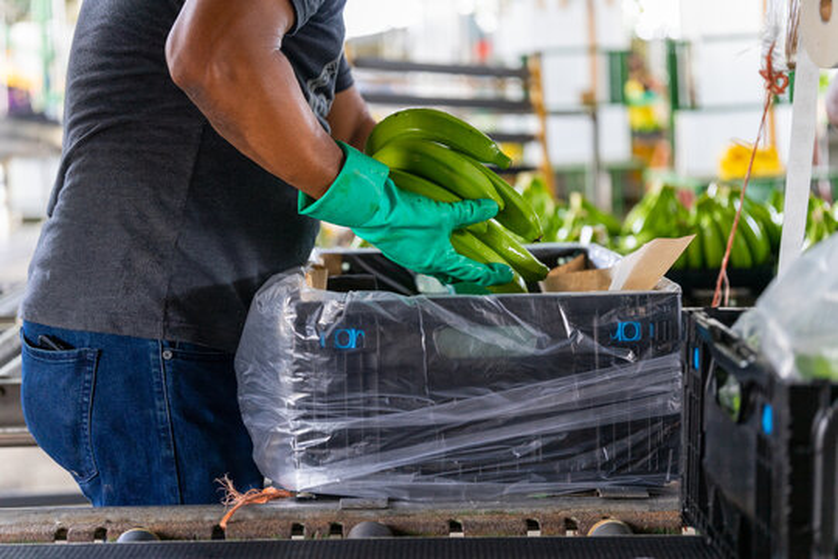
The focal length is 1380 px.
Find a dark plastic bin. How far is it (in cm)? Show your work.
Position in the image: (469, 374)
Edge pixels: (295, 350), (677, 393)
Apparent span = sqrt((677 - 295)^2 + (393 - 350)^2) = 384 px
True span ≈ 51.5 cm
Depth = focal length * true span / apparent span = 1380 * 51.5 / 384 = 185.1 cm
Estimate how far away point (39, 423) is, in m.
2.121
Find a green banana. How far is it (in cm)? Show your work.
Position in the image: (438, 134)
Edge pixels: (376, 124), (511, 160)
Apparent span = sqrt((511 - 376)^2 + (160 - 124)^2) = 140 px
True span ≈ 20.7 cm
Depth = focal length * true span / apparent span = 1380 * 20.7 / 140 = 204.0 cm
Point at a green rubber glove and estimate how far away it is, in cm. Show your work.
Position in the image: (404, 221)
Edge pixels: (300, 193), (511, 275)
Apparent span = sqrt((511 - 300)^2 + (275 - 193)^2) = 226 px
True span ≈ 32.2 cm
Depth = focal length * true span / apparent span = 1380 * 32.2 / 226 = 196.6 cm
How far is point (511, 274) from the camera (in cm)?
205.5
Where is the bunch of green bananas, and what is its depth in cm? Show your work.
Position in the image: (461, 177)
Edge pixels: (394, 114), (545, 275)
Apparent span = sqrt((545 - 394)^2 + (275 - 114)^2) = 221 px
True span ≈ 32.7 cm
Depth = focal length * true span / apparent span = 1380 * 32.7 / 221 = 204.2 cm
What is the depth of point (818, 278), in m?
1.444
